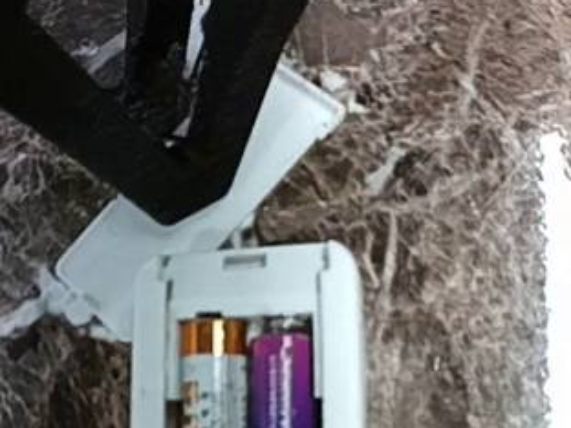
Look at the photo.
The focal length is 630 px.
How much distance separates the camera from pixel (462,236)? 4.4 inches
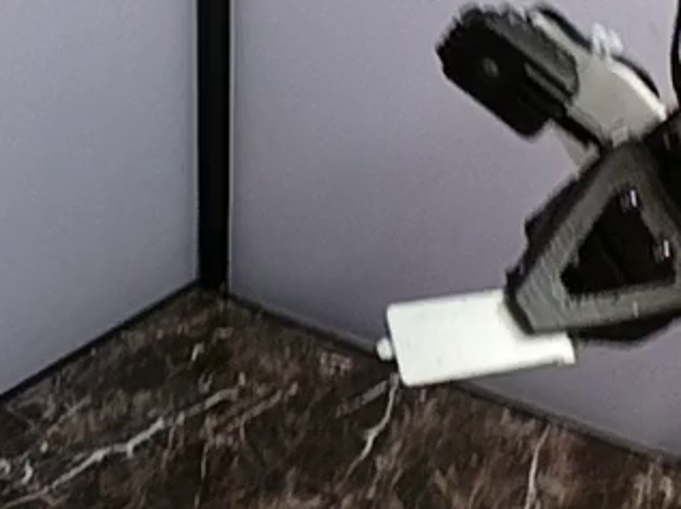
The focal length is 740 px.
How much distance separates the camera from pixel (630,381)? 30.1 inches
